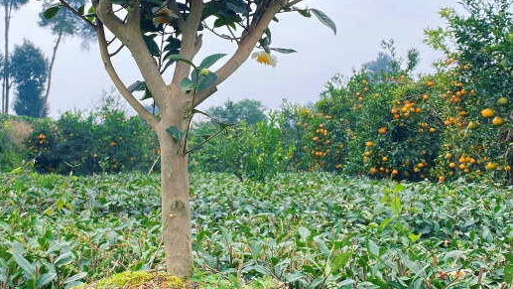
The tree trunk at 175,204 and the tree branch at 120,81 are 24 cm apart.
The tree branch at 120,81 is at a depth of 120 cm.
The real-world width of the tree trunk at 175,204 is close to 4 cm.
